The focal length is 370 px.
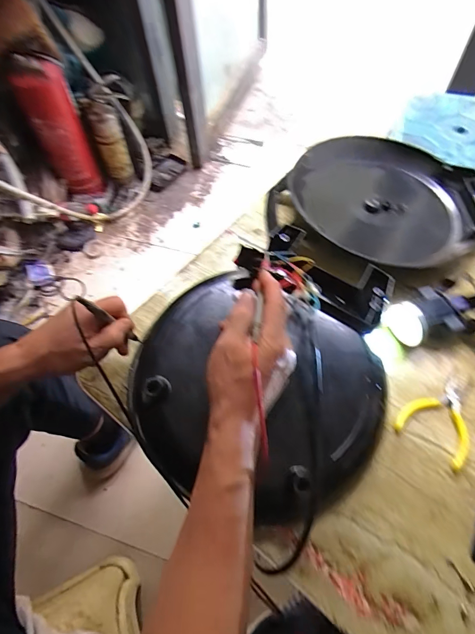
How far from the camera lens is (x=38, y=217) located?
3.733 ft

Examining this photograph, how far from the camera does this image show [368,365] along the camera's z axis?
0.430 m

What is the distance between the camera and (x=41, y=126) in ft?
3.767

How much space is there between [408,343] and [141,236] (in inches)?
39.72

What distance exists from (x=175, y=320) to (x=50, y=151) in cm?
110.0

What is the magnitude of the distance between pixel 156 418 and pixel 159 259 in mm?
891

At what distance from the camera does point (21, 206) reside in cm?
110.4

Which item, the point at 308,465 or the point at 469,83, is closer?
the point at 308,465

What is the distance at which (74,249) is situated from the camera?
1264 millimetres

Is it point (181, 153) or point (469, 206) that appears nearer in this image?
point (469, 206)

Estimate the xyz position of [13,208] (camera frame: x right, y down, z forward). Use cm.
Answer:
(-70.1, -34.0, 115.2)

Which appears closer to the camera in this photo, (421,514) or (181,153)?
(421,514)

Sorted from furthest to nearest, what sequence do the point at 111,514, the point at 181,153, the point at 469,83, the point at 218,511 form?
the point at 181,153 > the point at 469,83 > the point at 111,514 > the point at 218,511

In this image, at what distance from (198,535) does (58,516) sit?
0.748 m

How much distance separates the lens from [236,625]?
26.4 cm

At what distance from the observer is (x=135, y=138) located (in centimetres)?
125.0

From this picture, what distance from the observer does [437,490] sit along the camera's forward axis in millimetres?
413

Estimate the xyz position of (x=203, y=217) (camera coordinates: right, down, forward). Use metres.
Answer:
(-0.118, -0.349, 1.289)

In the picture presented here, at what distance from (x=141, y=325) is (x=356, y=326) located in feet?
0.993

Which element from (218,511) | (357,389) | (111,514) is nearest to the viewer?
(218,511)

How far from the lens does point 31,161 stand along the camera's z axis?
1.264 metres

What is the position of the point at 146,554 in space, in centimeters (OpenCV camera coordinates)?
(-19.6, 51.4, 79.7)

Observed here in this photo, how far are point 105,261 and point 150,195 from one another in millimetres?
312
